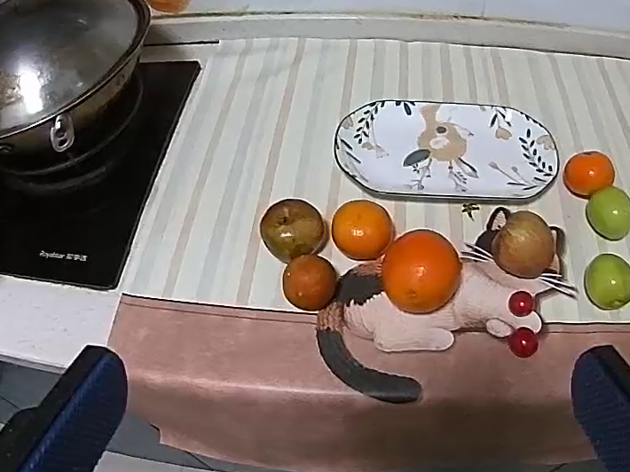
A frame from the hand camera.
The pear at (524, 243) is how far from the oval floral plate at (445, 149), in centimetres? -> Somewhere around 19.1 cm.
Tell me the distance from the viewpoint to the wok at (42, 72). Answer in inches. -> 21.4 in.
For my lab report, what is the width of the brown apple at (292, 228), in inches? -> 2.7 in wide.
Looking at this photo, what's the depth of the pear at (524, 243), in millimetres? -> Approximately 532 mm.
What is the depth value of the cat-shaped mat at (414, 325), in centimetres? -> Approximately 53.5 cm.
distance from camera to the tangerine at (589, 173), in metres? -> Around 0.607 m.
